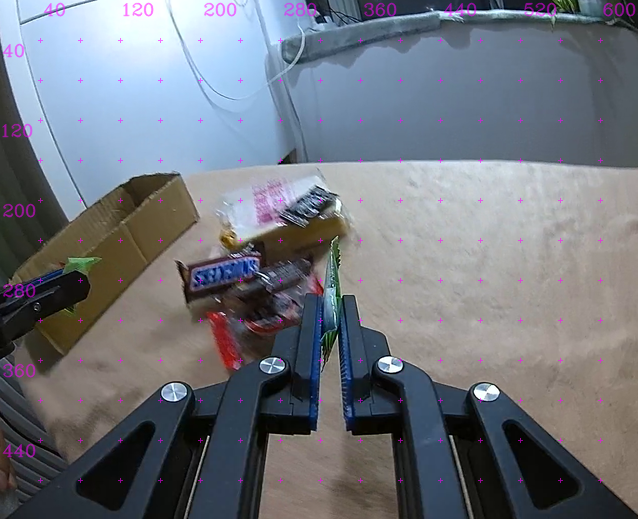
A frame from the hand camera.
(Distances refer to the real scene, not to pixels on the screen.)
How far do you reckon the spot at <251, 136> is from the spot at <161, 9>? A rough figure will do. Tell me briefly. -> About 39 cm, straight-line.
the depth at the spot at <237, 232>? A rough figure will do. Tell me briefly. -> About 27 cm from the camera.
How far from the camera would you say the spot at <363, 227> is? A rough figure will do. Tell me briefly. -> 29 cm, roughly.
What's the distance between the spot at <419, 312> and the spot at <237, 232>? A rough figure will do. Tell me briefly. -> Around 16 cm, point to point.
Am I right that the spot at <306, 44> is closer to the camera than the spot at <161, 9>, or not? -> Nope
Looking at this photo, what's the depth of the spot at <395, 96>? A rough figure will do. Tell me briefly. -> Somewhere near 69 cm.
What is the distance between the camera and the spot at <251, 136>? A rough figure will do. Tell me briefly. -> About 73 cm from the camera.
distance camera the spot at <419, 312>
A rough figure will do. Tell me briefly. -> It's roughly 20 cm from the lens.
